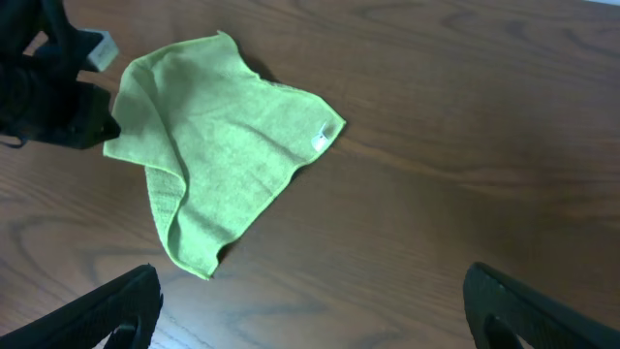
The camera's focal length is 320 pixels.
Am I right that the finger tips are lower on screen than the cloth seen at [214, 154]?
yep
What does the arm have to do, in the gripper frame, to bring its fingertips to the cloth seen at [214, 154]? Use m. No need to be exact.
left 0.12m, down 0.08m, forward 0.32m
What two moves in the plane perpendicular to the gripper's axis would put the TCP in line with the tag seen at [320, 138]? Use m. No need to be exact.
right 0.01m, down 0.06m
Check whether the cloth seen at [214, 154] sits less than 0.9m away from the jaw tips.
yep
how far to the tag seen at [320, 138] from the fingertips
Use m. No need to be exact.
approximately 0.33m
